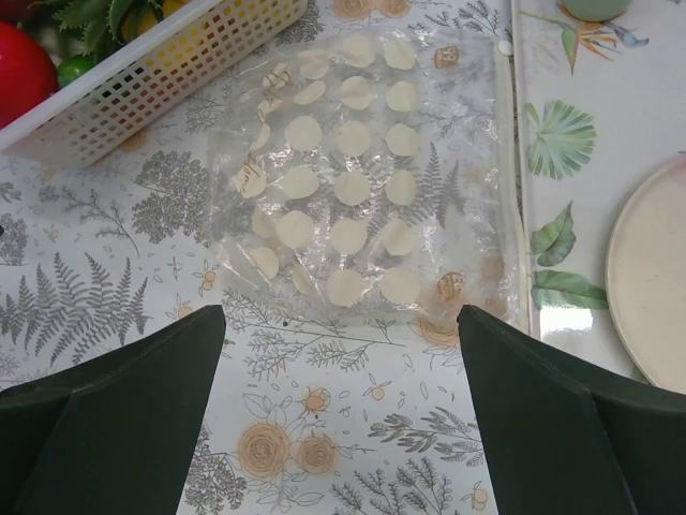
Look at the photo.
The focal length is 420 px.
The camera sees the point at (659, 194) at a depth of 30.8 cm.
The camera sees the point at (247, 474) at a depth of 31.7 cm.
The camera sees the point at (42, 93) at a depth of 29.8 cm.
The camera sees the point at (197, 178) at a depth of 38.3 cm.
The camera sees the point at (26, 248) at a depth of 39.0 cm.
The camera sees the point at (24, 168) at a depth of 41.2 cm.
